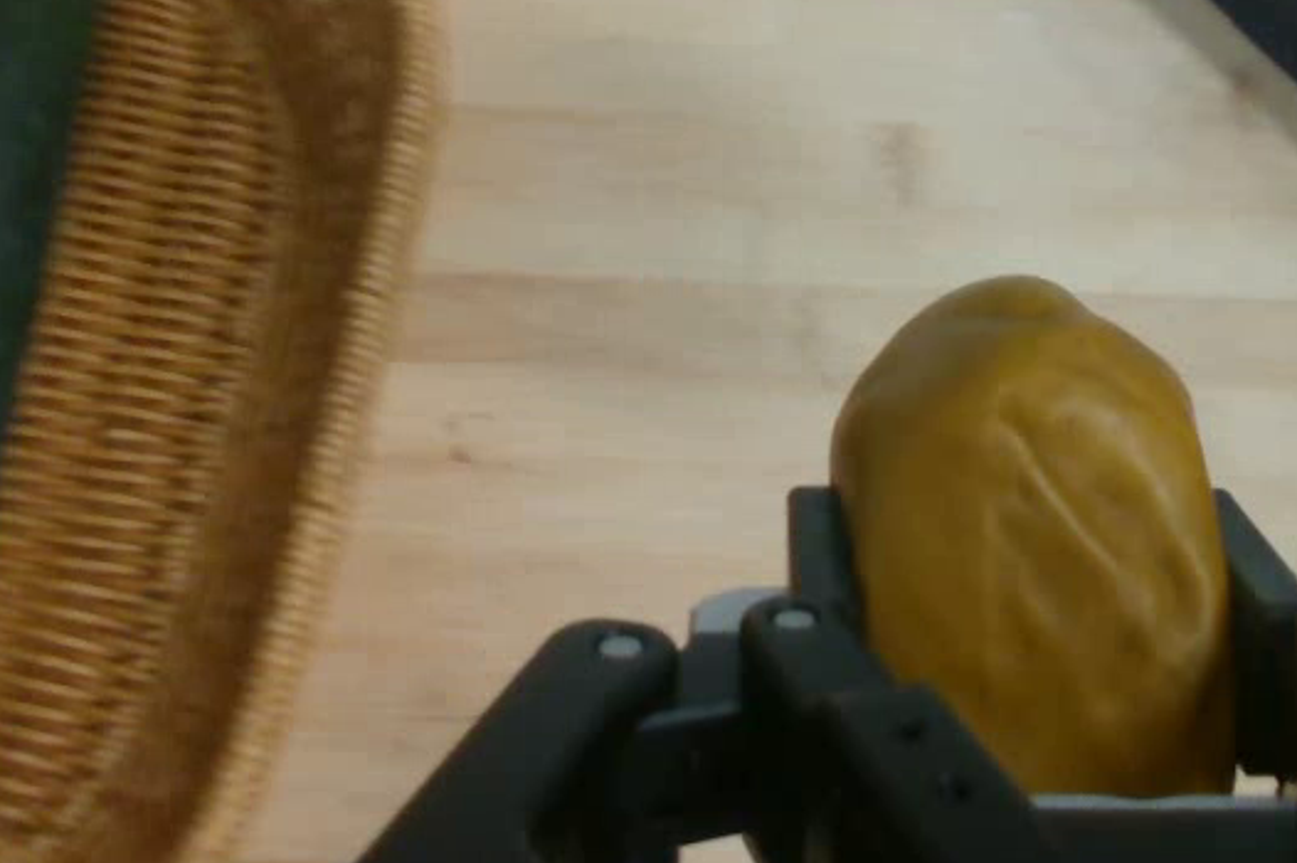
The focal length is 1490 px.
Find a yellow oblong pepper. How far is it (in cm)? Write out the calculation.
Location: (1022, 482)
Opposite edges: (863, 590), (1214, 511)
Apparent size = √((1214 - 863)² + (590 - 511)²) = 360 px
Physical size ≈ 3.7 cm
Depth = focal length × physical size / apparent size = 1490 × 3.7 / 360 = 15.3 cm
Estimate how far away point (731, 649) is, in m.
0.14
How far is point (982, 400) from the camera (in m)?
0.15
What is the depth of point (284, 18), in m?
0.38
